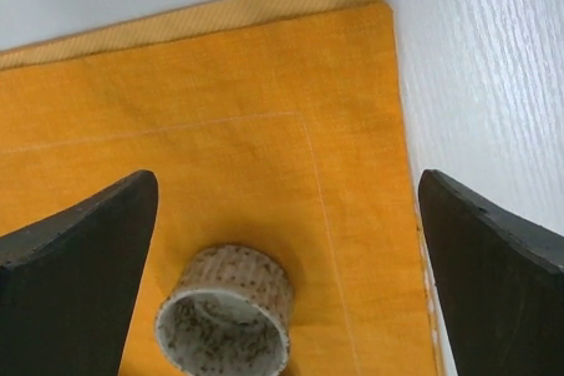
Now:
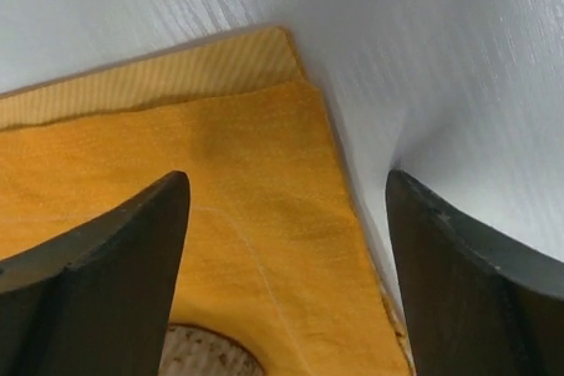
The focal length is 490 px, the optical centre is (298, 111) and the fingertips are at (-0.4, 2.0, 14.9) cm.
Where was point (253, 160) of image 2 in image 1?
[335, 65]
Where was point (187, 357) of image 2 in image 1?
[239, 262]
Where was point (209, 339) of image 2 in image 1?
[255, 253]
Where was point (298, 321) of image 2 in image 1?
[337, 222]
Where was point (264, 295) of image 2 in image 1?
[314, 198]
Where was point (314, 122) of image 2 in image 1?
[386, 32]
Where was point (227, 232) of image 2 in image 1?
[297, 136]
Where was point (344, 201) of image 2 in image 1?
[396, 98]
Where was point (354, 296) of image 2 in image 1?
[390, 186]
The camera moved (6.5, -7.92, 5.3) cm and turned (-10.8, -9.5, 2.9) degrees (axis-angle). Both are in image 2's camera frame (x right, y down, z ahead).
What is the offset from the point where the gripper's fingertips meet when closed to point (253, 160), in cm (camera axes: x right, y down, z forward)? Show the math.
Same point in image 1: (335, 65)
Lens distortion: small
With the camera's turn undone = (335, 65) rotated by (10.8, 9.5, -2.9) degrees = (417, -38)
Parallax in y = -38 - 160 = -198 px
Pixels from centre = -38 - 111 = -149 px
Depth = (focal length * move down - pixels from centre * move ahead) / parallax = (490 * (-7.92) - (-149) * 5.3) / (-198) = (-3880.8 - (-789.7)) / (-198) = -3091.1 / (-198) = 15.6 cm
Right of the camera = (x - centre x) * depth / focal length = (253 - 298) * 15.6 / 490 = -1.4 cm
Down from the camera = (y - centre y) * depth / focal length = (160 - 111) * 15.6 / 490 = 1.6 cm
From the fingertips = (right, down, depth) - fingertips = (-1.4, 1.6, 15.6) - (-0.4, 2.0, 14.9) = (-1.0, -0.4, 0.7) cm
If I closed now, would that point be between the fingertips? maybe
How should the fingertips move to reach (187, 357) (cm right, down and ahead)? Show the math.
Same point in image 1: (239, 262)
Lens distortion: small
With the camera's turn undone = (239, 262) rotated by (10.8, 9.5, -2.9) degrees = (327, 165)
Parallax in y = 165 - 357 = -192 px
Pixels from centre = 165 - 111 = 54 px
Depth = (focal length * move down - pixels from centre * move ahead) / parallax = (490 * (-7.92) - 54 * 5.3) / (-192) = (-3880.8 - 286.2) / (-192) = -4167 / (-192) = 21.7 cm
Right of the camera ~ -5.0 cm
Down from the camera ~ 11.1 cm
From the fingertips = (right, down, depth) - fingertips = (-5.0, 11.1, 21.7) - (-0.4, 2.0, 14.9) = (-4.6, 9.1, 6.8) cm
If I closed now, would that point be between the fingertips? no
